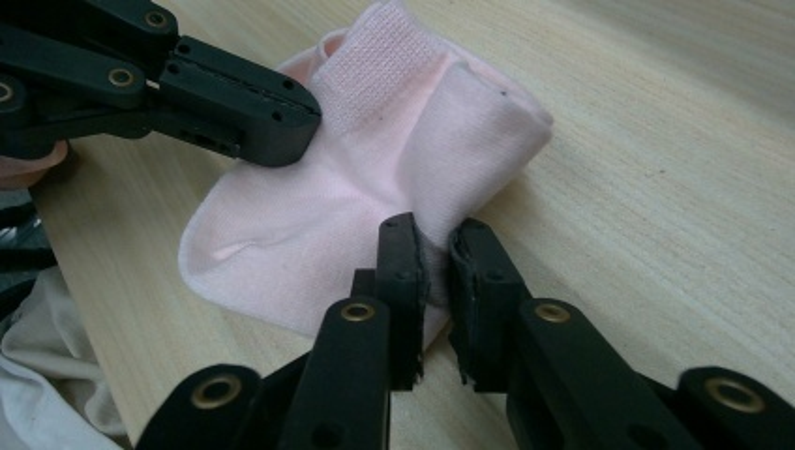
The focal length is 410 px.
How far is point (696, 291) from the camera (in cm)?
9.6
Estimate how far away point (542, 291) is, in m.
0.106
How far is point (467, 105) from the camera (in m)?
0.081
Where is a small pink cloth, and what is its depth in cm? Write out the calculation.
Location: (434, 130)
Opposite edges: (286, 325), (450, 43)
Size in pixels = sqrt((450 - 286)^2 + (325 - 43)^2) = 326 px
Physical size: about 7.3 cm
Distance from the camera = focal length * physical size / size in pixels = 410 * 7.3 / 326 = 9.2 cm
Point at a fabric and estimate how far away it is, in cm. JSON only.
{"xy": [59, 413], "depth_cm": 16.9}
